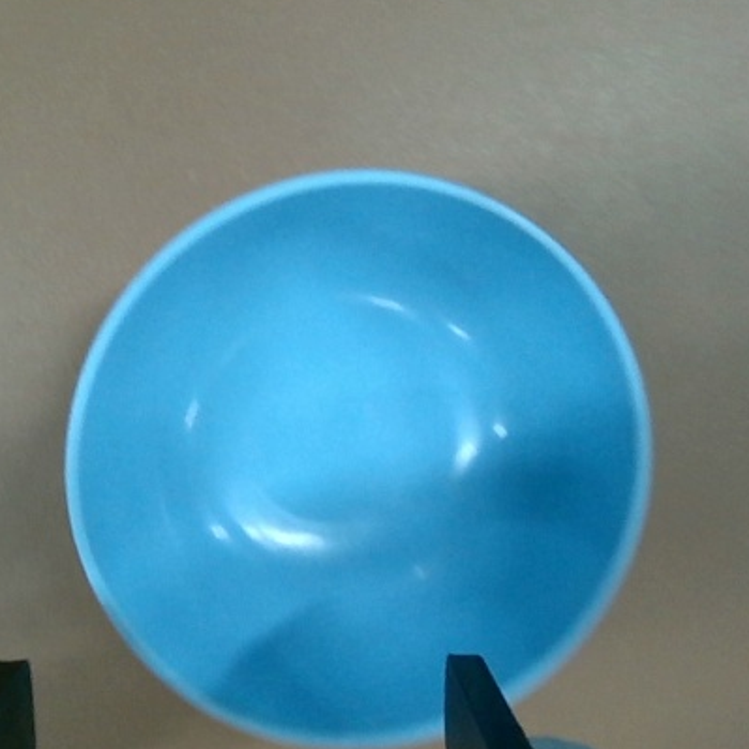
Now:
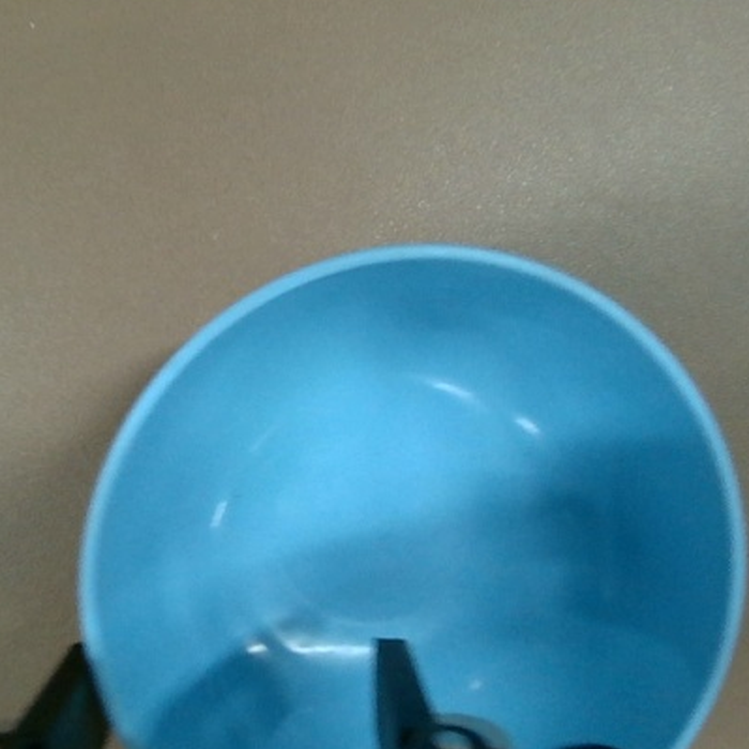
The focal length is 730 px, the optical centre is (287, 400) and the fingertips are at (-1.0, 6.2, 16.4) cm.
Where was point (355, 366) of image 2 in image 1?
[317, 287]
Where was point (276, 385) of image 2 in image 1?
[245, 303]
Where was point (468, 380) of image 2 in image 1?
[422, 305]
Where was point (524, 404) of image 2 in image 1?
[474, 334]
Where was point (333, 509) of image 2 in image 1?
[296, 422]
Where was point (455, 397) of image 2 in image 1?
[410, 320]
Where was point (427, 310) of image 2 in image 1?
[383, 235]
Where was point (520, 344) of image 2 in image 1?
[471, 276]
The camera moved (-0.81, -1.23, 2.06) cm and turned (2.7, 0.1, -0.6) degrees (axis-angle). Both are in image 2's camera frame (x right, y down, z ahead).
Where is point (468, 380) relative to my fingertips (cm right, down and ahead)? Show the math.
In image 1: (422, 305)
Lens distortion: small
With the camera's turn undone = (422, 305) rotated by (-2.7, -0.1, 0.6) degrees = (421, 341)
Shift in x = 421 - 468 = -47 px
Pixels from centre = 421 - 287 = 134 px
Depth = (focal length · move right - pixels from centre · move ahead) / shift = (730 · (-0.81) - 134 · 2.06) / (-47) = (-591.3 - 276.04) / (-47) = -867.34 / (-47) = 18.5 cm
Right of the camera = (x - centre x) · depth / focal length = (468 - 287) · 18.5 / 730 = 4.6 cm
Down from the camera = (y - centre y) · depth / focal length = (380 - 400) · 18.5 / 730 = -0.5 cm
From the fingertips = (right, down, depth) - fingertips = (4.6, -0.5, 18.5) - (-1.0, 6.2, 16.4) = (5.6, -6.7, 2.1) cm
Between the fingers? no
